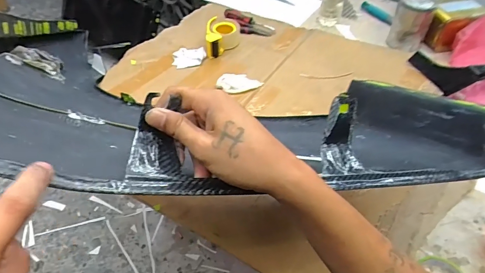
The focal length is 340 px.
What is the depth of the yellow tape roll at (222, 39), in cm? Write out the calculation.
Edge pixels: (216, 16), (216, 57)
Physical span ≈ 12.7 cm
Apparent span = 57 - 16 = 41 px
Distance from the camera = focal length * physical span / apparent span = 340 * 12.7 / 41 = 105.3 cm
